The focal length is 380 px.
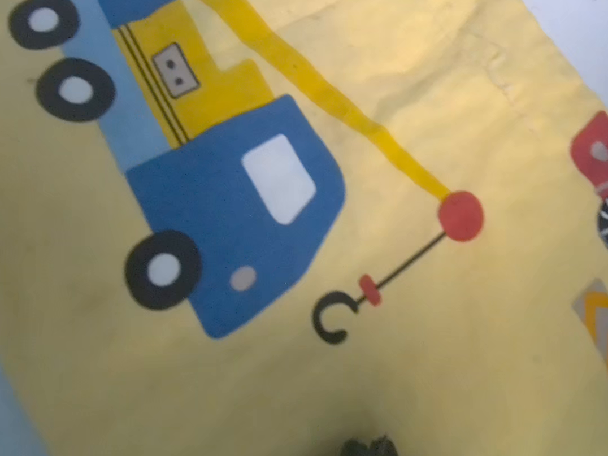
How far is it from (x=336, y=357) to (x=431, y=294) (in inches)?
1.23

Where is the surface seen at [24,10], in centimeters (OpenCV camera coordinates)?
(-7.7, -5.8, 12.2)

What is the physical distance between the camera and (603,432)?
9.5 cm

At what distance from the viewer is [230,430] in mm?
97

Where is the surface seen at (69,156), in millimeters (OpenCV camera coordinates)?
(-60, -18, 113)

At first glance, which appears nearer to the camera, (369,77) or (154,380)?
(154,380)

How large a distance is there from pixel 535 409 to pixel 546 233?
49mm

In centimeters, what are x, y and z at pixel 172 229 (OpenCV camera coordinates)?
(-3.3, 0.0, 10.8)

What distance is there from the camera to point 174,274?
0.105 metres

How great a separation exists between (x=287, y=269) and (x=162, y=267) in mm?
32

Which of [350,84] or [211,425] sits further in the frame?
[350,84]

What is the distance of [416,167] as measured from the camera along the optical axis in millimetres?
113

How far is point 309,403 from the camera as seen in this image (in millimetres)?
98

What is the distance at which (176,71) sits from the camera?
11.9cm

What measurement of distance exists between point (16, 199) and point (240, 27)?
0.074 meters

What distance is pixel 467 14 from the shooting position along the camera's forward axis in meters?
0.129

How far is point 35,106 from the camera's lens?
0.379 feet

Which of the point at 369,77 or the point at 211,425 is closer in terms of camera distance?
the point at 211,425

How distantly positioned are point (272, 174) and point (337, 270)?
0.032 m

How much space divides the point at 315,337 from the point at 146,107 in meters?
0.076

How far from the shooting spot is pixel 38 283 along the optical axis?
0.347 feet
